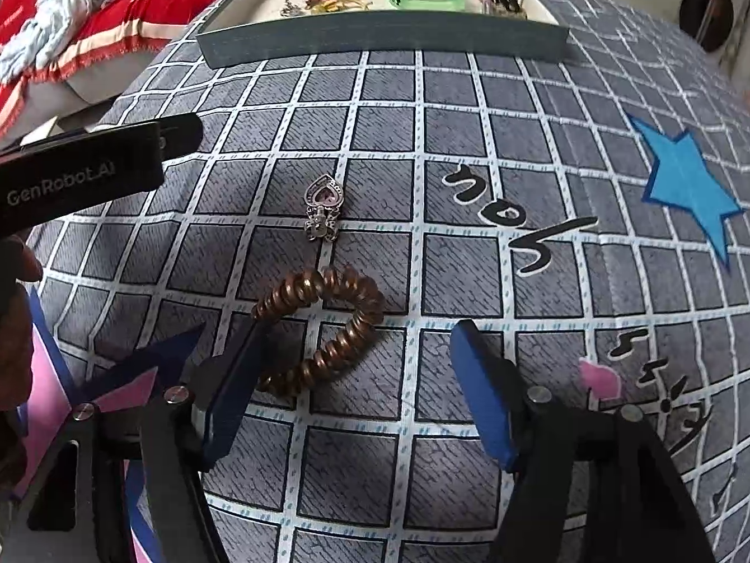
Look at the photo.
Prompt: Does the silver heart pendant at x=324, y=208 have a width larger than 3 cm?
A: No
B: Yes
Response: A

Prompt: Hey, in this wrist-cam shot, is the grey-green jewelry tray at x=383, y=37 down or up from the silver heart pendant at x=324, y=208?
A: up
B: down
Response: A

